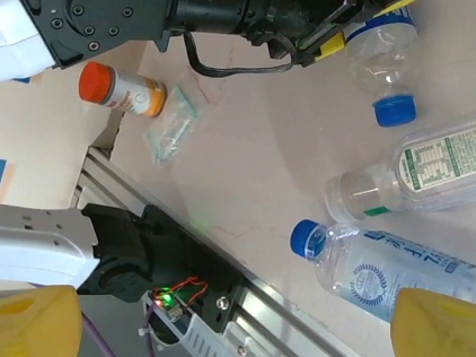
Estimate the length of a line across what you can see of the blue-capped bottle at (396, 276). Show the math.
Actual span ≈ 5.7 cm
Opposite edges: (382, 318), (410, 240)
Span in pixels = √((410 - 382)² + (318 - 240)²) = 83 px
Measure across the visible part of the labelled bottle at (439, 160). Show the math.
Actual span ≈ 5.4 cm
Opposite edges: (429, 128), (455, 206)
Span in pixels = √((455 - 429)² + (206 - 128)²) = 82 px
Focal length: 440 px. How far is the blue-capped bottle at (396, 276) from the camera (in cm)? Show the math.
Distance = focal length × actual span / span in pixels = 440 × 5.7 / 83 = 30.2 cm
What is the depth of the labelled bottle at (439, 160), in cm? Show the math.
Distance = focal length × actual span / span in pixels = 440 × 5.4 / 82 = 29.0 cm
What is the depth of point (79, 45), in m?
0.252
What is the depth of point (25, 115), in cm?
67.2
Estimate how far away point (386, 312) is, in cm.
30.3
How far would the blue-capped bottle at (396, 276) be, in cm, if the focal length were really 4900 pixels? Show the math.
Distance = focal length × actual span / span in pixels = 4900 × 5.7 / 83 = 336.5 cm
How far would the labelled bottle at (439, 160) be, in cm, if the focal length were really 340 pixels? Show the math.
Distance = focal length × actual span / span in pixels = 340 × 5.4 / 82 = 22.4 cm
